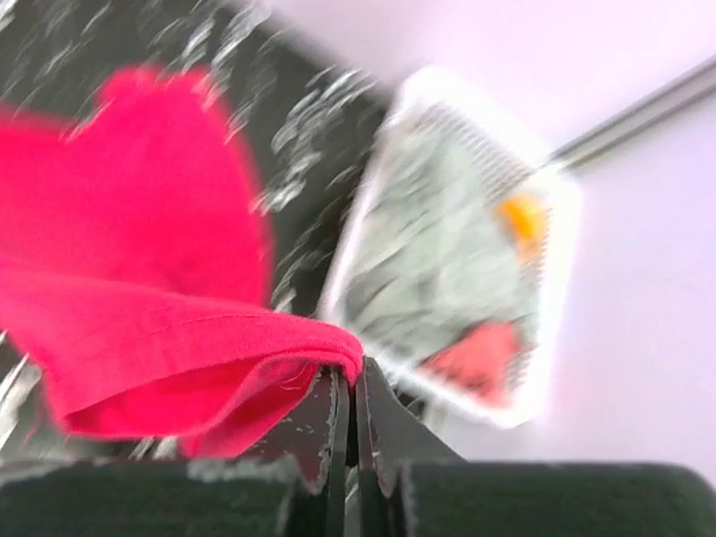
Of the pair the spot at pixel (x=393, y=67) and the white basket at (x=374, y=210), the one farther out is the spot at pixel (x=393, y=67).
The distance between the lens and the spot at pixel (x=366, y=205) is 0.526 metres.
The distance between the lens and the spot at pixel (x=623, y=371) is 0.487 metres.
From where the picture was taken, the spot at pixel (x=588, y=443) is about 0.482 metres away.
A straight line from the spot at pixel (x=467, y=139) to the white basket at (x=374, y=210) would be 0.151 metres long.
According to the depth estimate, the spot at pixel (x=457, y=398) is 0.516 metres from the camera.
